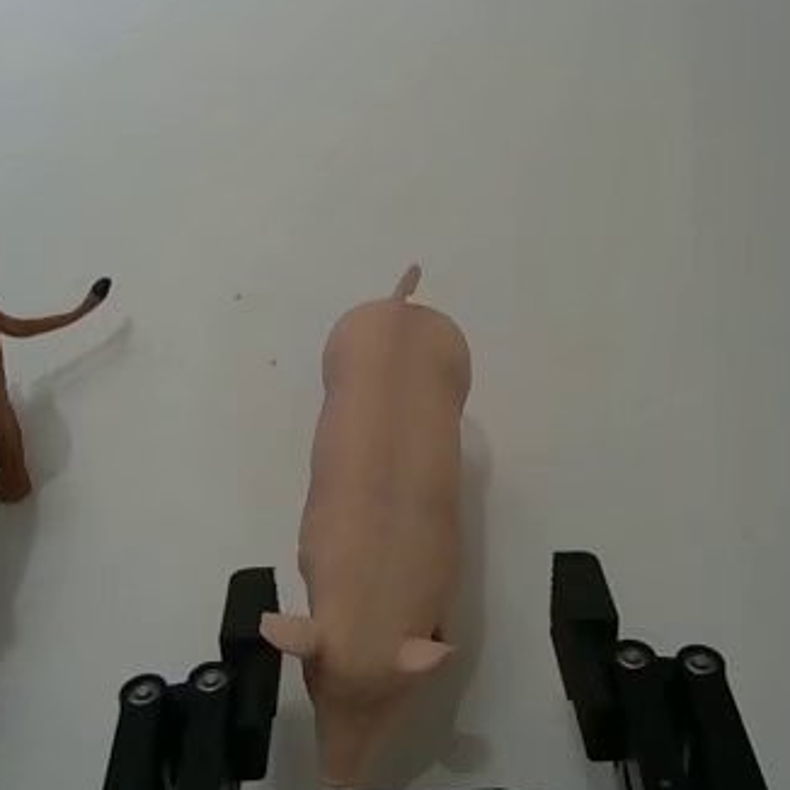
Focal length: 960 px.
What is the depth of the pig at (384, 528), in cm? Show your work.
Physical size ≈ 2.9 cm
Opposite edges: (303, 510), (459, 545)
Size in the image = √((459 - 303)² + (545 - 510)²) = 160 px
Distance from the camera = focal length × physical size / size in the image = 960 × 2.9 / 160 = 17.4 cm
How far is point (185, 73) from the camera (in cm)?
31.9
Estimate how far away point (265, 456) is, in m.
0.22
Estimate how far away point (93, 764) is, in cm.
17.6
